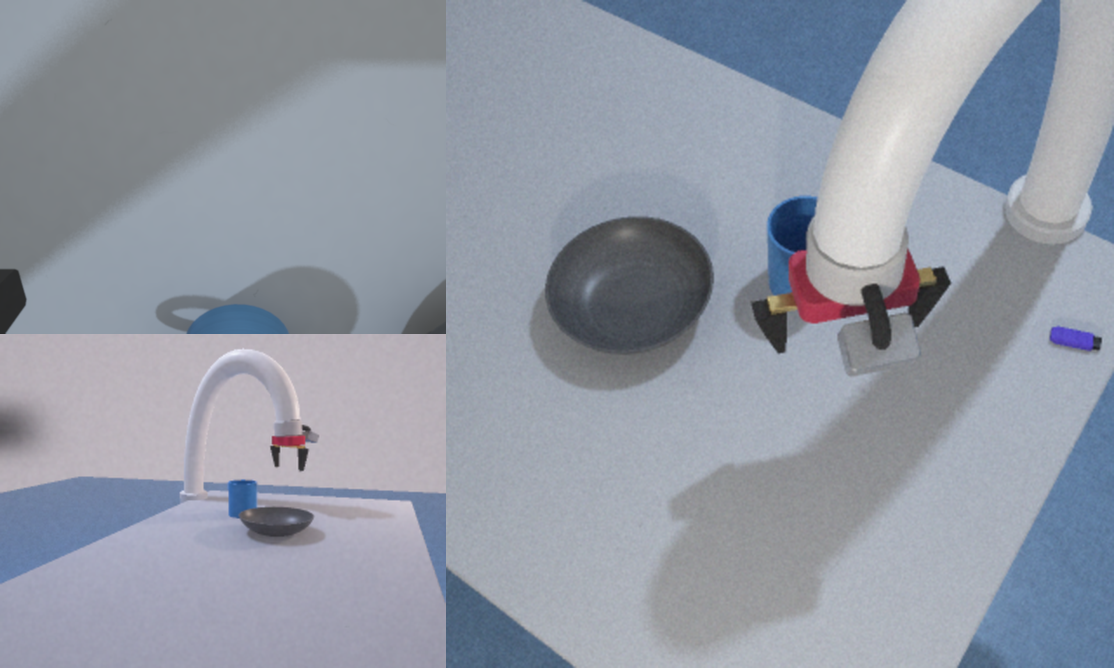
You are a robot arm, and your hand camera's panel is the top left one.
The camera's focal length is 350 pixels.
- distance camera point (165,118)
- 19 centimetres.
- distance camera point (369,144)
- 19 centimetres.
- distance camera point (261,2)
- 17 centimetres.
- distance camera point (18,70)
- 18 centimetres.
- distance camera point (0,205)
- 21 centimetres.
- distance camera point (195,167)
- 20 centimetres.
